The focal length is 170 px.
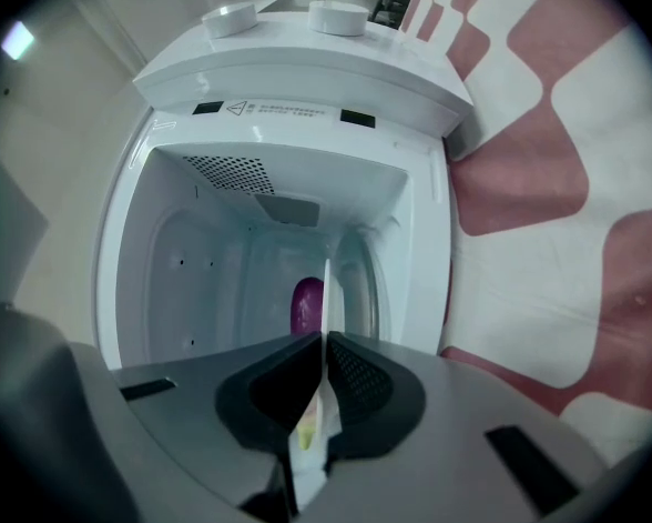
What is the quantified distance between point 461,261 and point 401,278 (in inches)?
1.85

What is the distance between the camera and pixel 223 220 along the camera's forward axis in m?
0.20

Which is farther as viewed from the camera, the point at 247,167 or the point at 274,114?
the point at 247,167

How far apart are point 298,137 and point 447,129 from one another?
101 millimetres

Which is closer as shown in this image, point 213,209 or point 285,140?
point 285,140

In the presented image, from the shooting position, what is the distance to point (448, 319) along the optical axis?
3.87 inches

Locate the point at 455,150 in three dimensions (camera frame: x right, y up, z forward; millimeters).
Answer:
(101, 85, 95)

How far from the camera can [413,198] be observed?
8.7 centimetres

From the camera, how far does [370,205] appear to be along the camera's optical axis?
0.431 feet

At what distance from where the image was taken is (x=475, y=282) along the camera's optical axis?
0.265ft

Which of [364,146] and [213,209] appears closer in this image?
[364,146]

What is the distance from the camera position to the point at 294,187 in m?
0.13

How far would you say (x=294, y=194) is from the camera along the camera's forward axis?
144 millimetres

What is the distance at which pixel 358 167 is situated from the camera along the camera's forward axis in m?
0.09

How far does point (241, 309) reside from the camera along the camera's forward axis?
293 millimetres

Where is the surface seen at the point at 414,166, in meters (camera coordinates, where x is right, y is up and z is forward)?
(0.054, 0.058, 0.086)

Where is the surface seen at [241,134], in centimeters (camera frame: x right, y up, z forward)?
(-5.0, 7.3, 7.6)

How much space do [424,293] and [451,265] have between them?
0.132 ft

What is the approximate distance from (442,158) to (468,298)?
0.09 meters

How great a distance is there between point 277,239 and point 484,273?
0.29 meters

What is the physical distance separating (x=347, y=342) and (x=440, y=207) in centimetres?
9.9
